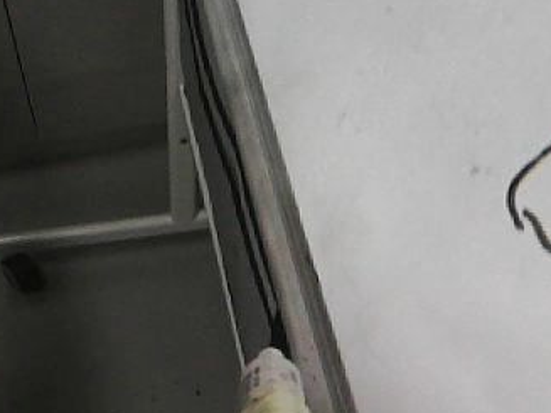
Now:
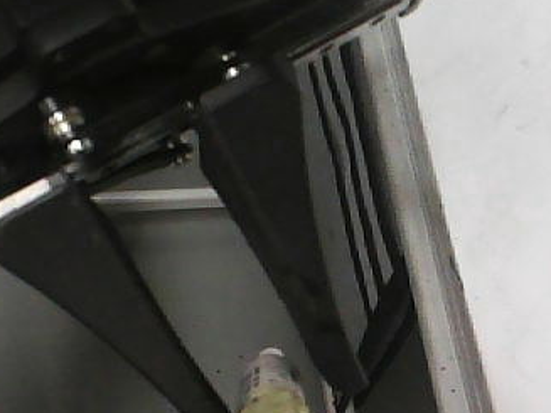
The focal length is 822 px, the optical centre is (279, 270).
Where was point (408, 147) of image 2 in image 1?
[266, 155]
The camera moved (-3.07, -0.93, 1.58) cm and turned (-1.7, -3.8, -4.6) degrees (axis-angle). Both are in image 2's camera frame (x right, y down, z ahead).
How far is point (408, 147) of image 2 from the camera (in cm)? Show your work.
Match in image 1: (266, 155)
Lens distortion: small
Corrected for the turn = (266, 155) rotated by (1.7, 3.8, 4.6) degrees = (331, 131)
Shift in x = 331 - 408 = -77 px
Pixels from centre = 331 - 279 = 52 px
Depth = (focal length * move right - pixels from centre * move ahead) / shift = (822 * (-3.07) - 52 * 1.58) / (-77) = (-2523.54 - 82.16) / (-77) = -2605.7 / (-77) = 33.8 cm
